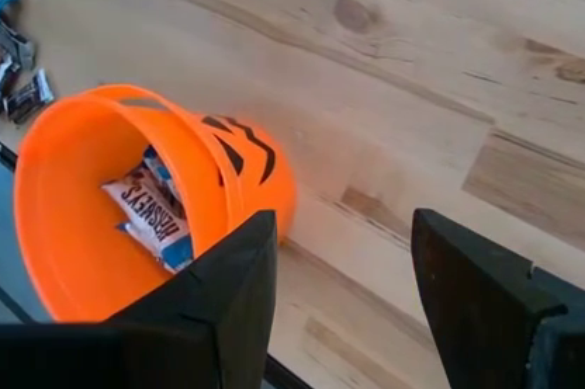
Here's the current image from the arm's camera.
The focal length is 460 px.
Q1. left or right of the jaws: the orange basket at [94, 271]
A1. Left.

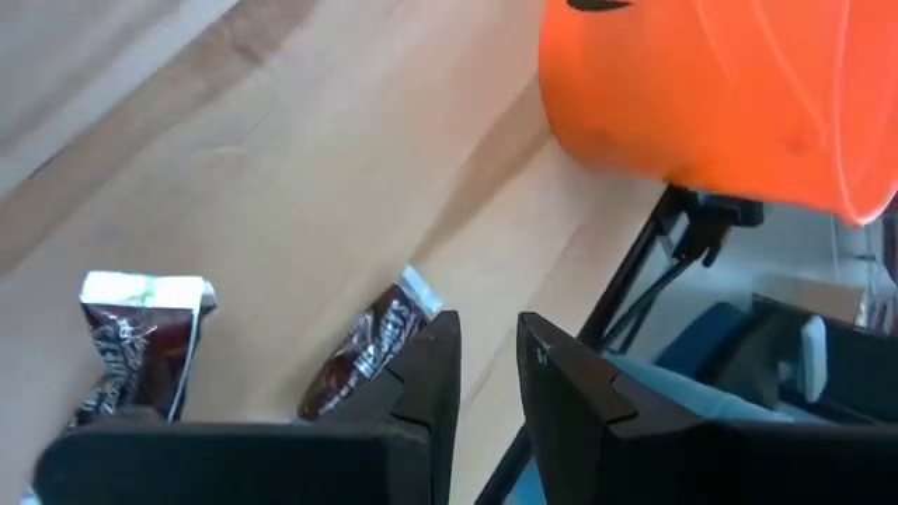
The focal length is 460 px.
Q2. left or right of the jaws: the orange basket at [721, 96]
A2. Right.

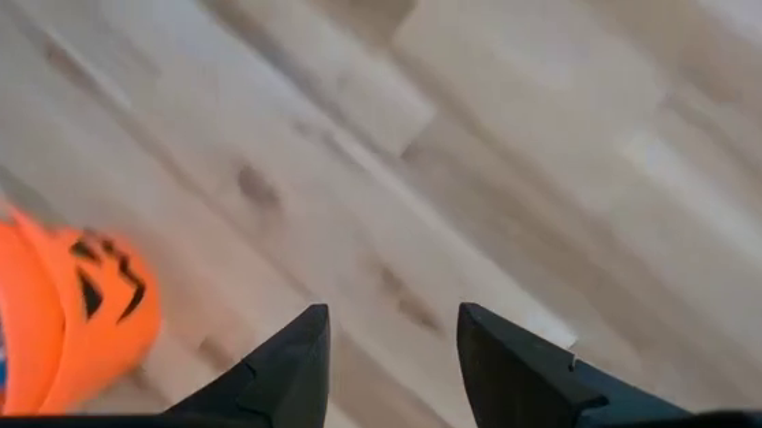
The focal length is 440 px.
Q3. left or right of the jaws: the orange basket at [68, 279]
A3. Left.

